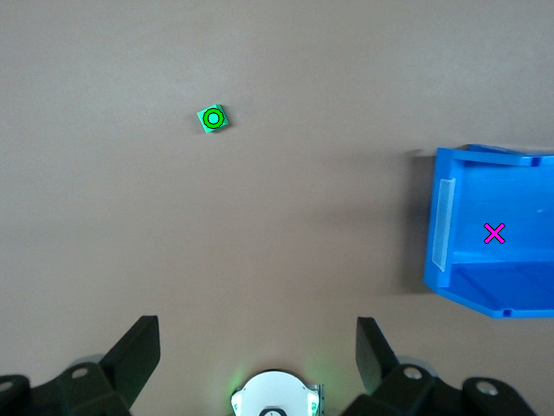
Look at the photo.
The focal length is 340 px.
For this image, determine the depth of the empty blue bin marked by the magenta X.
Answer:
Depth: 0.601 m.
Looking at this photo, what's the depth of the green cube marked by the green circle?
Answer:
Close to 0.529 m.
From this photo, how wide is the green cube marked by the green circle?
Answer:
Around 0.042 m, I'd say.
